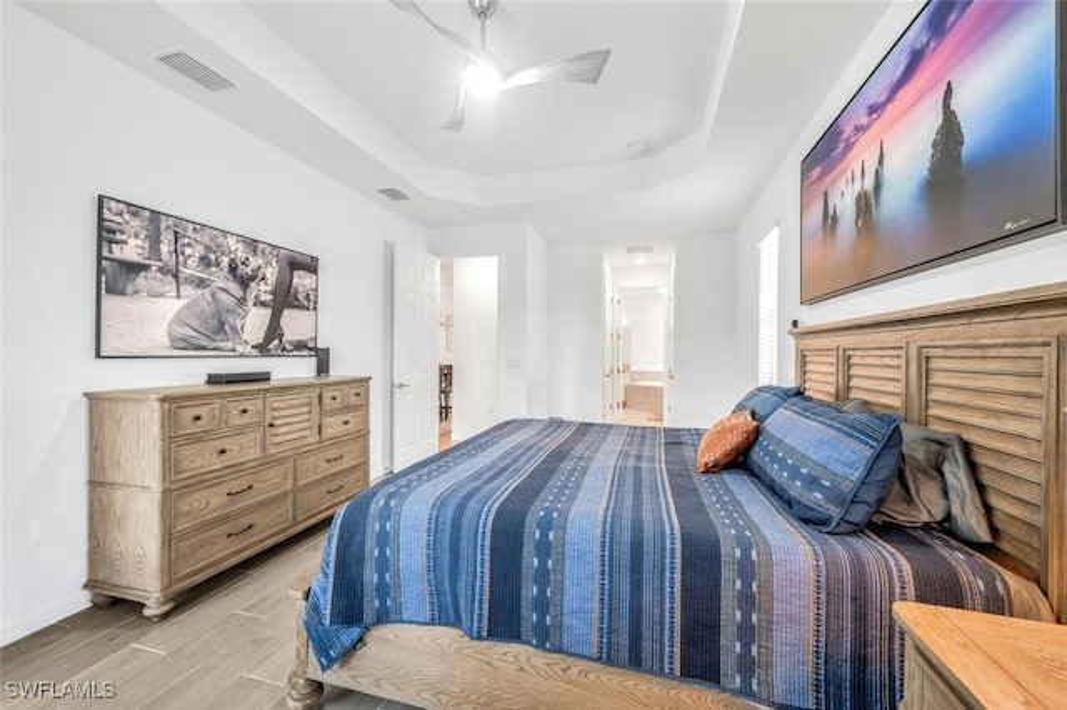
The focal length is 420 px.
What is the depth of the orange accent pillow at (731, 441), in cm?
181.6
